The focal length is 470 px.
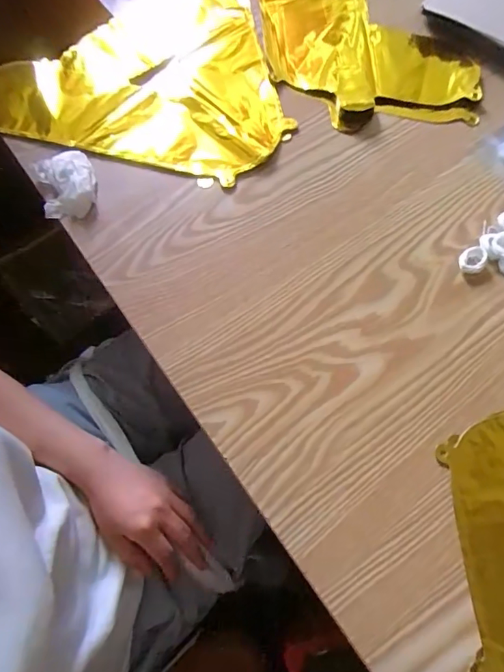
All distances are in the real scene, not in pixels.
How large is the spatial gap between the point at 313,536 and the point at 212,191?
0.358 meters

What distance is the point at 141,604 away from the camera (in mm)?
473

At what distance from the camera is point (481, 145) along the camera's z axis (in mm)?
526

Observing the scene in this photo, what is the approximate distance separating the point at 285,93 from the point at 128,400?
41.9 centimetres

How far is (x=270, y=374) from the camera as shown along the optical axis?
42.5cm

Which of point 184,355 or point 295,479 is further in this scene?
point 184,355

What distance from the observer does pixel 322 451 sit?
1.309 feet

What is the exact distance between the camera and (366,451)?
0.398 meters

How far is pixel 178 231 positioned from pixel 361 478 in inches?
11.89

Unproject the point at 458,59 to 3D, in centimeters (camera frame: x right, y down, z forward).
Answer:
(25.7, -34.4, 58.1)

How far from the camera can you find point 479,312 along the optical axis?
44.9cm

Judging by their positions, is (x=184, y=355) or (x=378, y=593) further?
(x=184, y=355)

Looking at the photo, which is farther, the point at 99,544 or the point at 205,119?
the point at 205,119

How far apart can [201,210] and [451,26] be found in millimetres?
400

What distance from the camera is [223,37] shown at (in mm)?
597

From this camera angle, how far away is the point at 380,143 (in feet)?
1.745

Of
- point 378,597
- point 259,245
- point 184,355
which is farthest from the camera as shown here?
point 259,245

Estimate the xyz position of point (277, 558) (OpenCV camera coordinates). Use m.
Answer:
(0.037, 0.322, 0.674)

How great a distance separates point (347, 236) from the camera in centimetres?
48.5

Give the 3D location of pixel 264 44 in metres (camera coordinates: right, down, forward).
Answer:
(0.016, -0.367, 0.587)

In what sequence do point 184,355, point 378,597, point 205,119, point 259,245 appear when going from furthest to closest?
point 205,119 > point 259,245 > point 184,355 > point 378,597

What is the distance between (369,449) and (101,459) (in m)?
0.254

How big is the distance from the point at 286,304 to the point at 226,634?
1.571 feet
